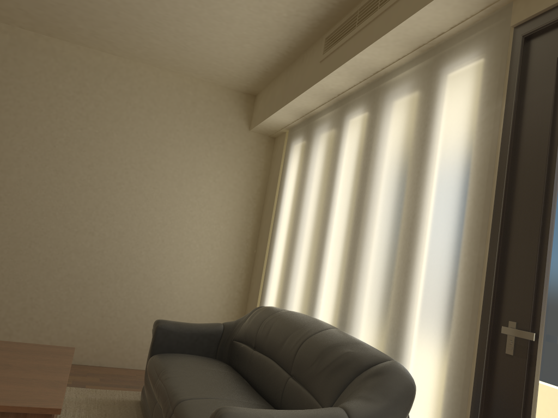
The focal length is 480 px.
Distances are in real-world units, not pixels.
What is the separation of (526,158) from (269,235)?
3.11 m

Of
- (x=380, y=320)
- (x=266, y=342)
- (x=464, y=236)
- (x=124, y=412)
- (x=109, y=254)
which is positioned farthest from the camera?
(x=109, y=254)

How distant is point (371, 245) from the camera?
2976mm

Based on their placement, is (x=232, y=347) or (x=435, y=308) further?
(x=232, y=347)

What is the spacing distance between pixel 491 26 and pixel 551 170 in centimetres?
84

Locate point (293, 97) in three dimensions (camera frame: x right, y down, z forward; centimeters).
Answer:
(12, -94, 406)

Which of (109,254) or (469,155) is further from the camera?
(109,254)

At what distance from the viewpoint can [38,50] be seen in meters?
4.56

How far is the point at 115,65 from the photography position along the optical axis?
4.80 m

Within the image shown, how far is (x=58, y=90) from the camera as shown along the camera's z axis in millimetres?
4605

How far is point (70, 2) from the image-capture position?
3846 millimetres

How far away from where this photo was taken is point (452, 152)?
2.43 meters

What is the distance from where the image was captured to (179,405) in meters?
2.46

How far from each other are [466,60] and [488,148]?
1.83 feet

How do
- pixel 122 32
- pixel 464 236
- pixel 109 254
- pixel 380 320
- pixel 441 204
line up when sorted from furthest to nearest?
pixel 109 254 → pixel 122 32 → pixel 380 320 → pixel 441 204 → pixel 464 236

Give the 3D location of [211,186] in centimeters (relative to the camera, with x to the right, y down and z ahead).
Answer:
(-71, -24, 507)

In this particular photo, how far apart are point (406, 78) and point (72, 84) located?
10.7 ft

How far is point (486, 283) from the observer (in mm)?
2081

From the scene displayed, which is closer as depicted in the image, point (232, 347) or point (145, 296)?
point (232, 347)

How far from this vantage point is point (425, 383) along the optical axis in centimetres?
228

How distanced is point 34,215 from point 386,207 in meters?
3.30

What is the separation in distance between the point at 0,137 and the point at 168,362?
2.73m

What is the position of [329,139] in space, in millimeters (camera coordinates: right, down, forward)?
(410, -559, 3888)
